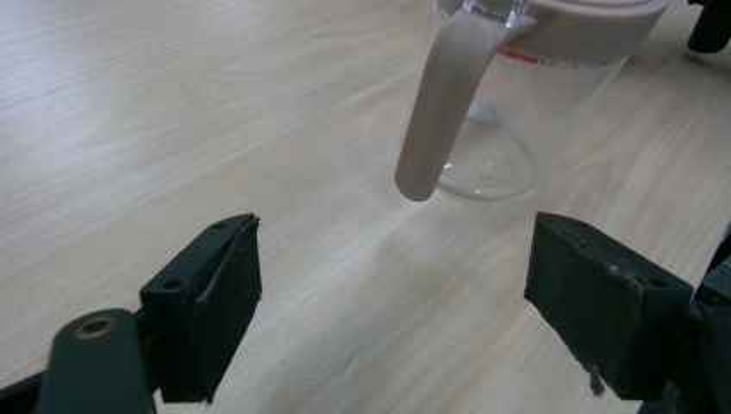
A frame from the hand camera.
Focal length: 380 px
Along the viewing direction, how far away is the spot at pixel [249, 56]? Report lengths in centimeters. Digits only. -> 24.2
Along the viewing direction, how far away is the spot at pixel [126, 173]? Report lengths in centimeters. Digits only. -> 17.4
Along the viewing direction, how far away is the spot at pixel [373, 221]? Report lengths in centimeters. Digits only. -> 17.2
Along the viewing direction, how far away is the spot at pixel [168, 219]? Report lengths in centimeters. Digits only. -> 16.1
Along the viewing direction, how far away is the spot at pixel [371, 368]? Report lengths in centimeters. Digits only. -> 13.2
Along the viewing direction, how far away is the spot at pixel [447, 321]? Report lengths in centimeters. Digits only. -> 14.6
